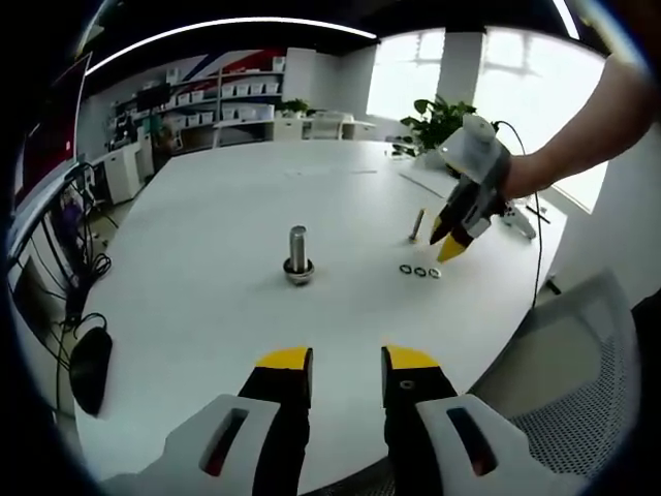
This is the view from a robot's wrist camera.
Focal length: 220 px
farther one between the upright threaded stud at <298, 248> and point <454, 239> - point <454, 239>
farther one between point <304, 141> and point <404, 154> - point <304, 141>
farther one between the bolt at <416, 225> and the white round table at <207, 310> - the bolt
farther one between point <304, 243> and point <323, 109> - point <323, 109>
